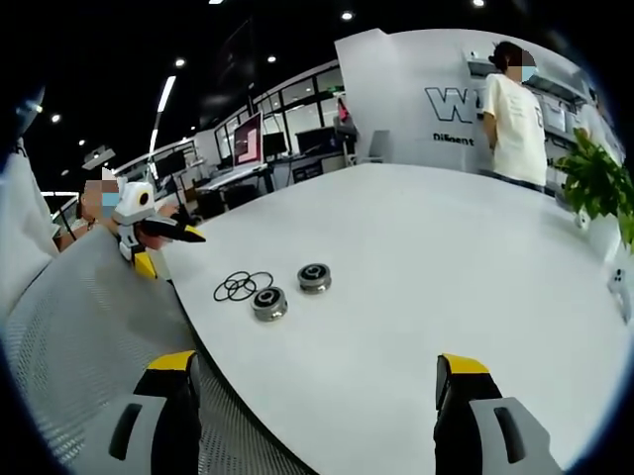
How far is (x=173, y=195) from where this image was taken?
121.42 inches

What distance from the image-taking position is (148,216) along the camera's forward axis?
11.21 inches

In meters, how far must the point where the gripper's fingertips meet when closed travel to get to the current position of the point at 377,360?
0.069

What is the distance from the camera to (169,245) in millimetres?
506

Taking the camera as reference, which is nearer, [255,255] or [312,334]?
[312,334]

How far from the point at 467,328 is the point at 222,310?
29.0 centimetres

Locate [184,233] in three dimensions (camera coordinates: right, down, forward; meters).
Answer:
(-0.247, -0.040, 0.327)

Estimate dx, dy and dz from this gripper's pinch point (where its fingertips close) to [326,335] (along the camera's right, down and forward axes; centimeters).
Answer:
(0.3, 1.9, 7.1)

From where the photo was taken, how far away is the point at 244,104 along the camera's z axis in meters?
3.687

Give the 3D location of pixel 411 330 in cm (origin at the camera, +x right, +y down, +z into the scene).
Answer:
(9.1, 7.4, 18.3)

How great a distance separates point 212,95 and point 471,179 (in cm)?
450.3

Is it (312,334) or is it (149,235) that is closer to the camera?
(312,334)

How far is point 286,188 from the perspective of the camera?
816 mm

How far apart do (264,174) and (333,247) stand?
28.39 inches

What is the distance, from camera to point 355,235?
37.3 cm

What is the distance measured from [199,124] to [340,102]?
3.811 meters

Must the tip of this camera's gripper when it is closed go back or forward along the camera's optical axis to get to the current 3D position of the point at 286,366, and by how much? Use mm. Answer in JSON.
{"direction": "forward", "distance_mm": 46}

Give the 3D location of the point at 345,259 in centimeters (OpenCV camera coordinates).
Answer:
(3.9, 0.7, 30.9)

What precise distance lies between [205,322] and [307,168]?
89.69 inches

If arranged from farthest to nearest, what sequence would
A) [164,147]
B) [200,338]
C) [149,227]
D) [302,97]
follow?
[164,147]
[302,97]
[149,227]
[200,338]

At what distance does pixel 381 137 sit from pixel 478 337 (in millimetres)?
2460

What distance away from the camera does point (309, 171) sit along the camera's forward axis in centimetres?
227.0

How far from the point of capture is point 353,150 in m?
2.444

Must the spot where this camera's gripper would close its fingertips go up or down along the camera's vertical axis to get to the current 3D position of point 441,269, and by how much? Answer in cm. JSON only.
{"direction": "up", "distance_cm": 4.1}

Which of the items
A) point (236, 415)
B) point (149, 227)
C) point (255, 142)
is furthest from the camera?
point (255, 142)

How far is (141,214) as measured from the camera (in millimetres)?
261

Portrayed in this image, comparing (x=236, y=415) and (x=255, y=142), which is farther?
(x=255, y=142)
